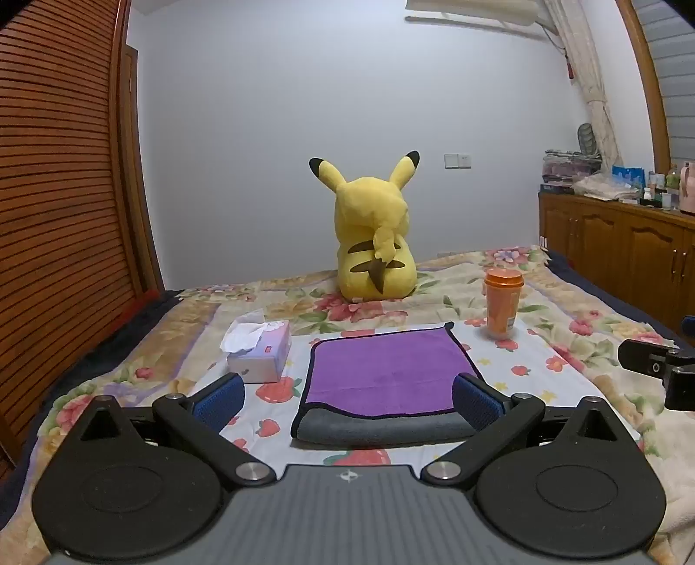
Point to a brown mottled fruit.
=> Not in this picture
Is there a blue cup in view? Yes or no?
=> No
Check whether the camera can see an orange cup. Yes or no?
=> Yes
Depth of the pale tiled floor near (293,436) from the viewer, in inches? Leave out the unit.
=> Pale tiled floor not found
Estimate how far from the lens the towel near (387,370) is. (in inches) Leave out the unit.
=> 22.1
